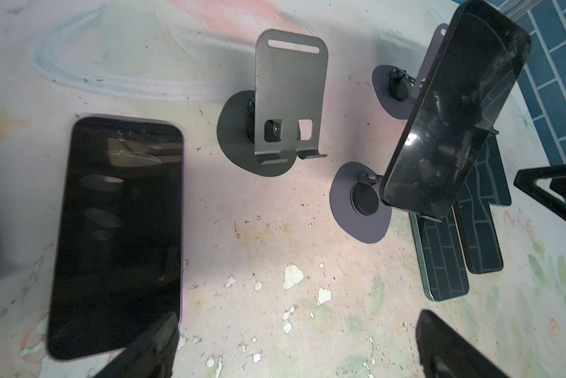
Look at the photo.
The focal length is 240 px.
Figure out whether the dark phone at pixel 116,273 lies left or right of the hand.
left
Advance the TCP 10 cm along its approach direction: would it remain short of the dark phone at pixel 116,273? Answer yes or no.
no
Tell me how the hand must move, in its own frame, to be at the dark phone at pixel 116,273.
left by 11.8 cm; down by 3.5 cm; forward by 5.9 cm
